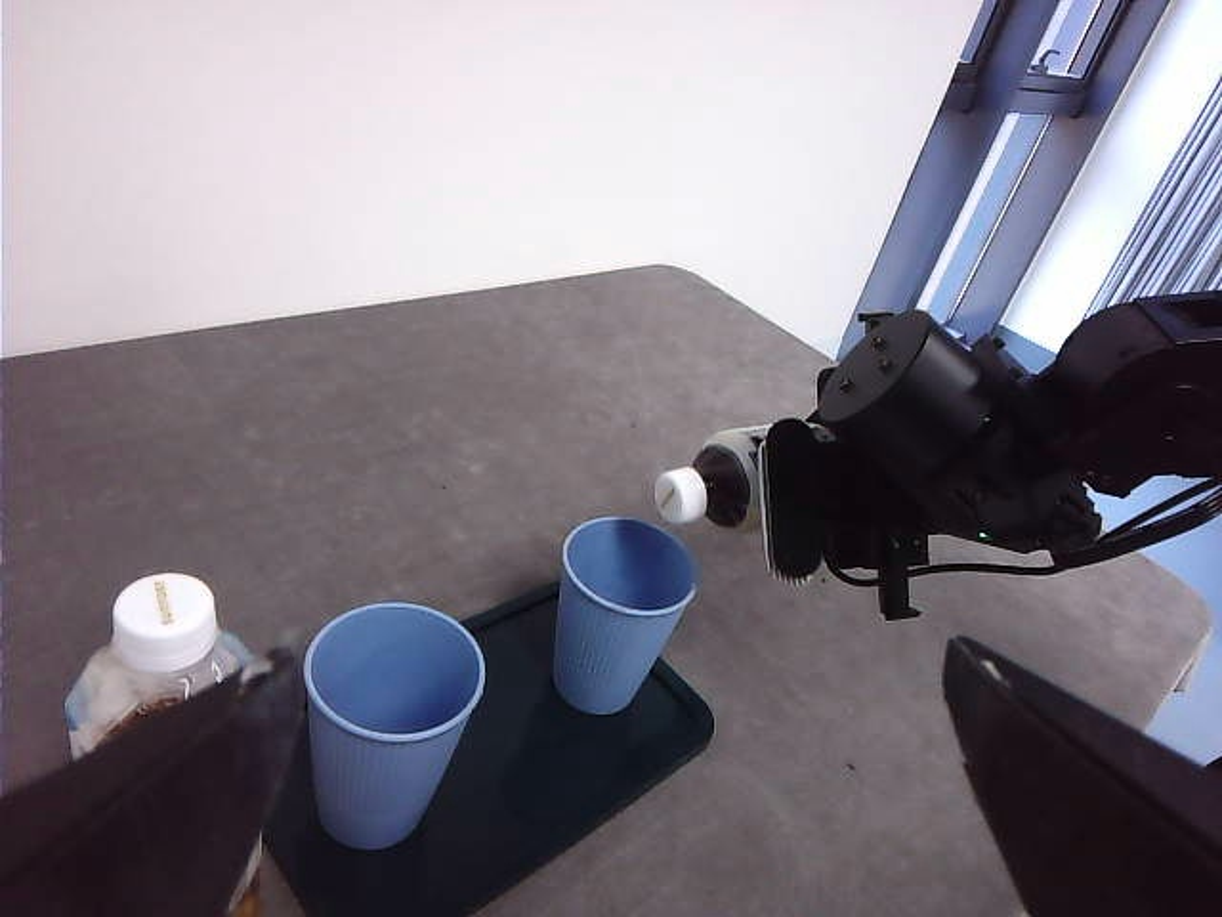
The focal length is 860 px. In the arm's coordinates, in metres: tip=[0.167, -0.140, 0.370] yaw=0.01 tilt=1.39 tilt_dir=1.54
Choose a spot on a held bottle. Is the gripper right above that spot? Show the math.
Held bottle: pixel (724, 484)
Going straight down, the gripper lands: below the picture
Error right in the picture ≈ 0.086 m
Error up in the picture ≈ 0.313 m
Picture right, in the arm's axes = (cos(yaw), sin(yaw)) = (cos(0.01), sin(0.01)) = (1.000, 0.010)
Picture up, in the arm's axes = (-sin(yaw), cos(yaw)) = (-0.010, 1.000)
Move = error right × picture right + error up × picture up = 0.086 × (1.000, 0.010) + 0.313 × (-0.010, 1.000) = (0.083, 0.314) m
New position = tip + move = (0.167, -0.140) + (0.083, 0.314) = (0.250, 0.174) m
Distance to move = √(0.083² + 0.314²) = 0.325 m
Lined up (within 0.02 m)? 0.325 ≥ 0.02, so no
